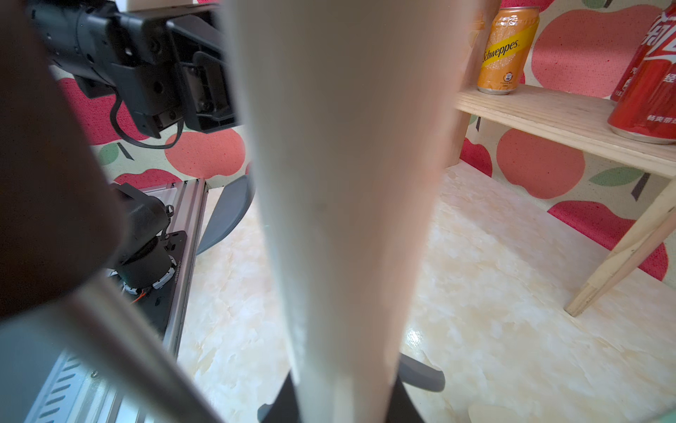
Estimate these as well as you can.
What's the depth to the spot at x=531, y=179?
559 millimetres.
Quick one: depth of the spot at x=459, y=350?
300 millimetres.
How far into the scene is the spot at x=544, y=353, counting from the camera?
297 millimetres.
